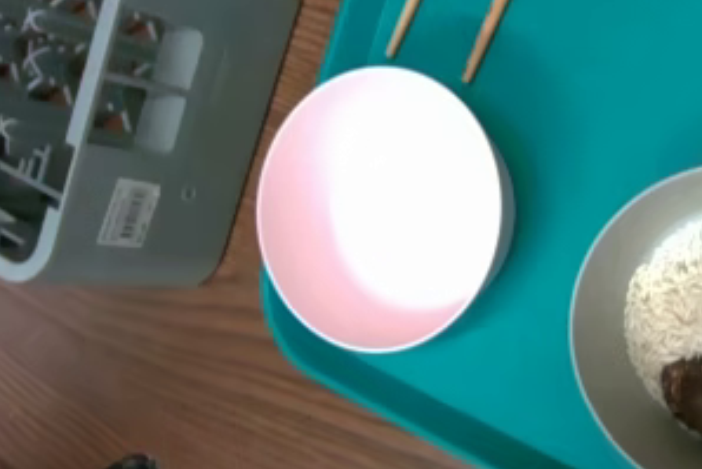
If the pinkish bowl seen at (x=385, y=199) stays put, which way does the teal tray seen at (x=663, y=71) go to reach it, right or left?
Left
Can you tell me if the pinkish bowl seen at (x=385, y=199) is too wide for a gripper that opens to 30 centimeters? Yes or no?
No
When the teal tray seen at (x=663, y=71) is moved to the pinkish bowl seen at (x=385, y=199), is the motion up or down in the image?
Down
